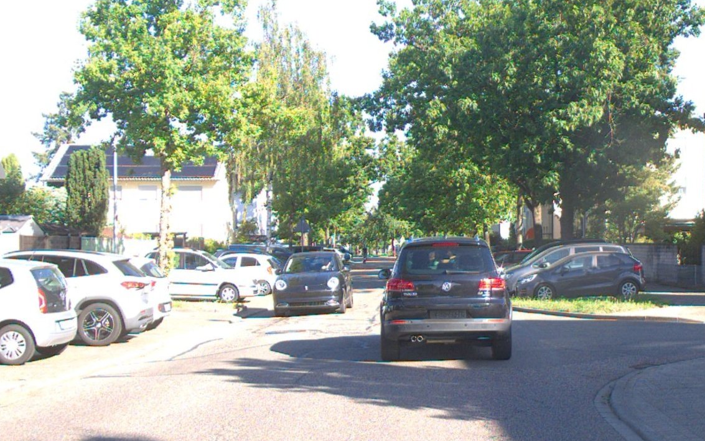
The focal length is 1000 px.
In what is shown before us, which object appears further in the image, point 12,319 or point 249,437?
point 12,319

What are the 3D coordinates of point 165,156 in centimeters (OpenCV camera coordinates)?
(-518, -169, 2873)

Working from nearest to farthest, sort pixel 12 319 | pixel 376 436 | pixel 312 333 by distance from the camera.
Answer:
pixel 376 436, pixel 12 319, pixel 312 333

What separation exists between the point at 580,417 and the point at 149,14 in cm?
2299

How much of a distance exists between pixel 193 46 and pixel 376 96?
13.3 m

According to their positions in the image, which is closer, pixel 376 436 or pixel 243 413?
pixel 376 436

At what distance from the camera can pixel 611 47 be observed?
31.2 m

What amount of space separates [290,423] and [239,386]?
2616 mm

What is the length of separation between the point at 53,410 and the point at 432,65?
1240 inches

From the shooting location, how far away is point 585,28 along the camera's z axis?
32.3 meters

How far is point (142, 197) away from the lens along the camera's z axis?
249 feet

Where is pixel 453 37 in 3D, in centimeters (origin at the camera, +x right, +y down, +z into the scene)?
(376, -649, 3735)

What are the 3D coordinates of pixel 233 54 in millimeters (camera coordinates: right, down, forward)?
(-3408, -4547, 29563)

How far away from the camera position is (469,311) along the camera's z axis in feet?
42.5

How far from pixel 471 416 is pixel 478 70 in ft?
90.2

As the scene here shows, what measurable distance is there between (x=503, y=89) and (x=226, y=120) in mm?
10129

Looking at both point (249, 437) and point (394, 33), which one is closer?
point (249, 437)

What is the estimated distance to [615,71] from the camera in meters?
30.6

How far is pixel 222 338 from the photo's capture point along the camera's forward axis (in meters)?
19.4

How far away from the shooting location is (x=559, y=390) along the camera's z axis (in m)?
11.0

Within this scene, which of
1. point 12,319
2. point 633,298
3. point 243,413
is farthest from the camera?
point 633,298

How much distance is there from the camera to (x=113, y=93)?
87.3 ft

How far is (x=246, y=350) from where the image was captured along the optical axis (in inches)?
648
